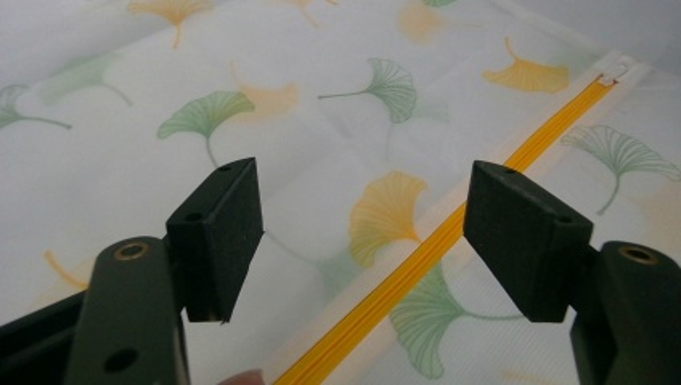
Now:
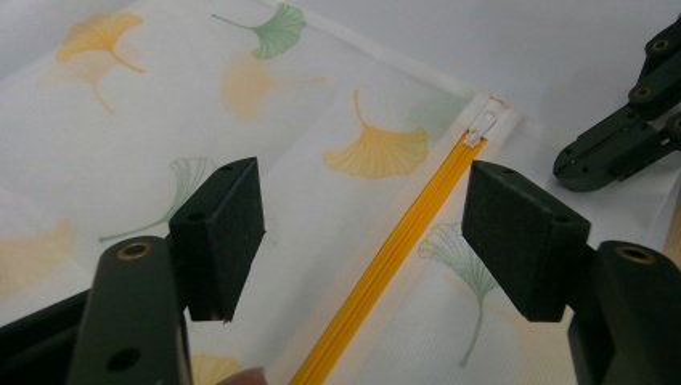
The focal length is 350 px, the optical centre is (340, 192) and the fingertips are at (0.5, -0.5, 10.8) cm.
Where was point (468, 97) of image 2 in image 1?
[602, 52]
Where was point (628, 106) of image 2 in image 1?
out of view
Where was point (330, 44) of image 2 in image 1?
[483, 4]
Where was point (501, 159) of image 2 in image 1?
[632, 97]
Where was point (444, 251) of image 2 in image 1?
[584, 143]
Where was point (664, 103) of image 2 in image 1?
out of view
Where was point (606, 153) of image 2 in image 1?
out of view
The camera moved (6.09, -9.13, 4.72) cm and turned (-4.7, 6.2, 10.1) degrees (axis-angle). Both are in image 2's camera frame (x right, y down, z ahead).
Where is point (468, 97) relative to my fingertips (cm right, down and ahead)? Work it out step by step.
In image 1: (602, 52)
Lens distortion: small
Without the rotation = (602, 52) rotated by (4.7, -6.2, -10.1) degrees = (527, -11)
Parallax in y = -11 − 97 = -108 px
Pixels from centre = -11 − 192 = -203 px
Depth = (focal length × move down − pixels from centre × move ahead) / parallax = (350 × (-9.13) − (-203) × 4.72) / (-108) = (-3195.5 − (-958.16)) / (-108) = -2237.34 / (-108) = 20.7 cm
Right of the camera = (x − centre x) × depth / focal length = (468 − 340) × 20.7 / 350 = 7.6 cm
Down from the camera = (y − centre y) × depth / focal length = (97 − 192) × 20.7 / 350 = -5.6 cm
From the fingertips = (right, down, depth) − fingertips = (7.6, -5.6, 20.7) − (0.5, -0.5, 10.8) = (7.1, -5.1, 9.9) cm
Between the fingers? no
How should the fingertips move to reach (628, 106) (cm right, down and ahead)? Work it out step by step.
In image 1: out of view, so can't triangulate
Depth ≈ 15.5 cm
Right of the camera ≈ 12.9 cm
Down from the camera ≈ -3.9 cm
From the fingertips = (right, down, depth) − fingertips = (12.9, -3.9, 15.5) − (0.5, -0.5, 10.8) = (12.4, -3.4, 4.7) cm
Between the fingers? no
